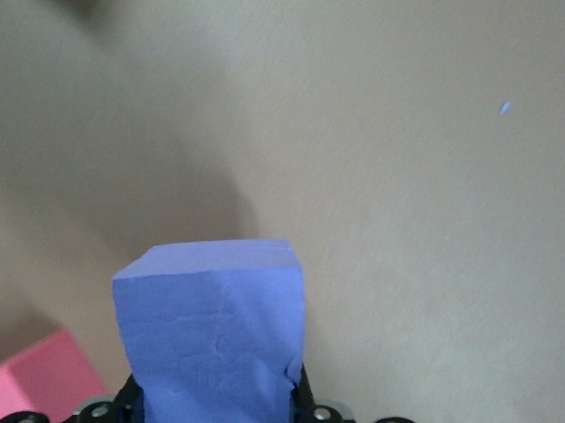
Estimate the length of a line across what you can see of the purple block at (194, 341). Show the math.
Actual size ≈ 5.7 cm
Edges: (123, 345), (303, 336)
Apparent size = √((303 − 123)² + (345 − 336)²) = 180 px
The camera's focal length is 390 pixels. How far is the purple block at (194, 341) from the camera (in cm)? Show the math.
Distance from the camera = focal length × actual size ÷ apparent size = 390 × 5.7 ÷ 180 = 12.3 cm
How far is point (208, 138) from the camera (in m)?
0.23
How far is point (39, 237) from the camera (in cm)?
24.6
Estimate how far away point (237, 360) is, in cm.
12.4
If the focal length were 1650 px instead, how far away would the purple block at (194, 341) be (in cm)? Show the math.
Distance from the camera = focal length × actual size ÷ apparent size = 1650 × 5.7 ÷ 180 = 52.2 cm
